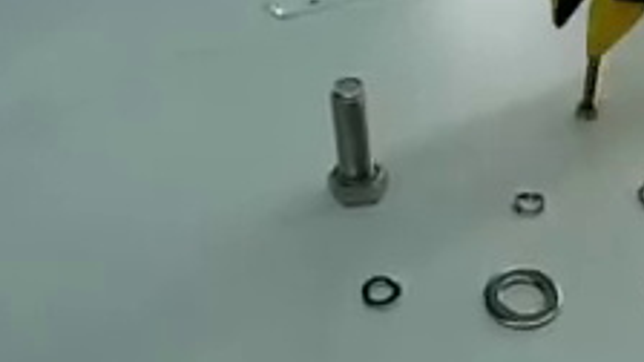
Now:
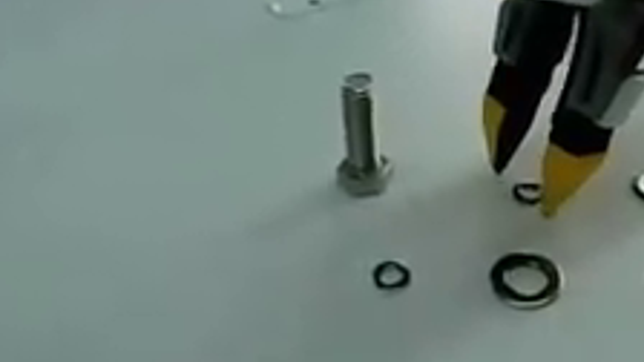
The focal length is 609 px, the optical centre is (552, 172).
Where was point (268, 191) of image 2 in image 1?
[259, 198]
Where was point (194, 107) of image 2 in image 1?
[188, 110]
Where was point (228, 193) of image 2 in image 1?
[218, 200]
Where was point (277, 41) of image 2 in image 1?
[276, 42]
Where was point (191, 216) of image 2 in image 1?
[179, 224]
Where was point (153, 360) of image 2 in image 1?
out of view
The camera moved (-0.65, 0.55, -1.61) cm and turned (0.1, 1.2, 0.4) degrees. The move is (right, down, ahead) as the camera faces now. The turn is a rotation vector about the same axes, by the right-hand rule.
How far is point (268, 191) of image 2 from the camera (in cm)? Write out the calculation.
Match in image 1: (259, 198)
Lens distortion: too large to triangulate
Depth by eye ≈ 32.4 cm
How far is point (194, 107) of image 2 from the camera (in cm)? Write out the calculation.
Match in image 1: (188, 110)
Lens distortion: too large to triangulate
Depth by eye ≈ 38.4 cm
